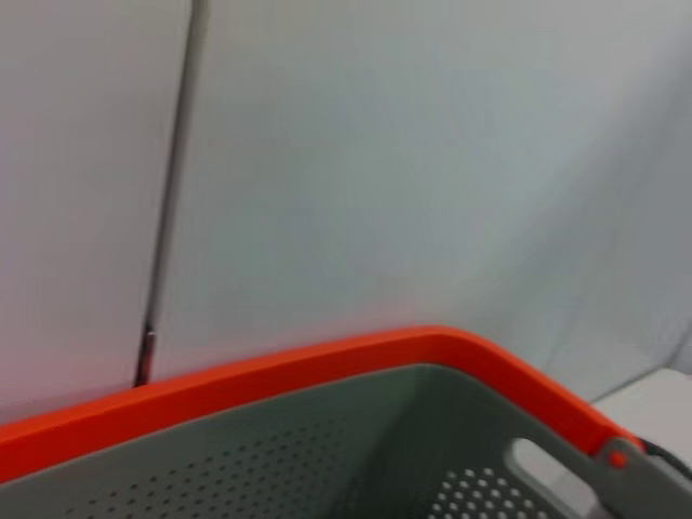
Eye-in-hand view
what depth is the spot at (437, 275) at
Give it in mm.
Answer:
406 mm.
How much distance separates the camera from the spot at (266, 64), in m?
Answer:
0.256 m.
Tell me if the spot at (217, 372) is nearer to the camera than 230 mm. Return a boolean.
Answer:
False
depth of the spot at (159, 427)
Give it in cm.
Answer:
30.8 cm.
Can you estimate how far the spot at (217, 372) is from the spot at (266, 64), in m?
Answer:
0.149 m.
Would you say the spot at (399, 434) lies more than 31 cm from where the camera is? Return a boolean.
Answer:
True
